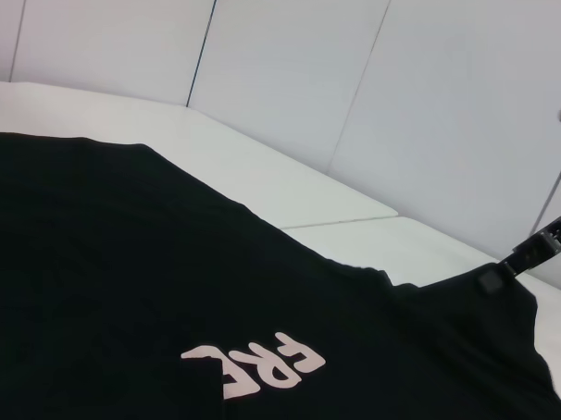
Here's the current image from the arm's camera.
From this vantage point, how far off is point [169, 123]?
99.5 centimetres

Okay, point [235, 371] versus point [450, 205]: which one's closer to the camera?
Point [235, 371]

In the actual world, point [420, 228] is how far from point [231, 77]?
48.5 centimetres

